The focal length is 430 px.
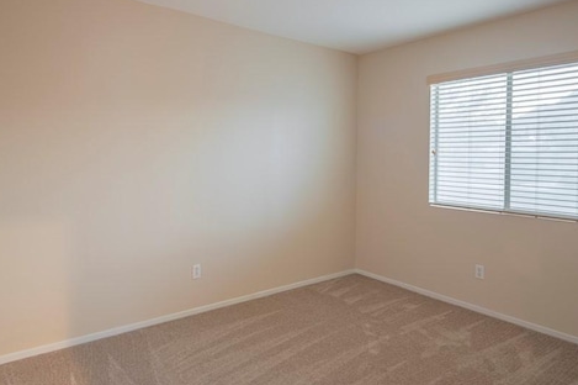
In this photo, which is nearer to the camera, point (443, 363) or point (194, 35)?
point (443, 363)

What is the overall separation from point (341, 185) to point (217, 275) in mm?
1799

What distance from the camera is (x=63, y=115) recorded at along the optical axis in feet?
9.32

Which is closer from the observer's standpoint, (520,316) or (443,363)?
(443,363)

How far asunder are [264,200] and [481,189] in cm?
193

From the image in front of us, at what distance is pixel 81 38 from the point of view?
9.57 feet

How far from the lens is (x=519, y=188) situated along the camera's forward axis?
11.9 ft

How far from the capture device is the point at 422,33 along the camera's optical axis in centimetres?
406

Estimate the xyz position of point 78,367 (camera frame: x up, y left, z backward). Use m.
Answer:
(-1.12, 1.36, -2.61)

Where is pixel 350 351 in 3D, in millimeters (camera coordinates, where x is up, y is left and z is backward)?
(-1113, -428, -2985)

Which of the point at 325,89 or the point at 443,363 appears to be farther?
the point at 325,89

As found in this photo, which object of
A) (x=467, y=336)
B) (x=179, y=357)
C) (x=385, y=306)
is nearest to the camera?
(x=179, y=357)

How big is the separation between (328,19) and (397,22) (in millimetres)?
589

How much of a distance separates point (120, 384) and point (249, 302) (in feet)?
5.32

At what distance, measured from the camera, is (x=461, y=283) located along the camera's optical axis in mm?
4000

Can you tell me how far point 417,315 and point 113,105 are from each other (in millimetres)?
2972

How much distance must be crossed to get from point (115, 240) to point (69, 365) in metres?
0.92

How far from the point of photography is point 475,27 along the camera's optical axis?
386 cm

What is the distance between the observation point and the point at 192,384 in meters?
2.47

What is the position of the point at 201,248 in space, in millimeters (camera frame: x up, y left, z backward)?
(-485, 758, -3628)

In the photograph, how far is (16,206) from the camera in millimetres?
2661

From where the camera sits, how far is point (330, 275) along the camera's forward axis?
15.6 feet

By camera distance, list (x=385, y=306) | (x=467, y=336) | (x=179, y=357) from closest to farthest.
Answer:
(x=179, y=357) → (x=467, y=336) → (x=385, y=306)
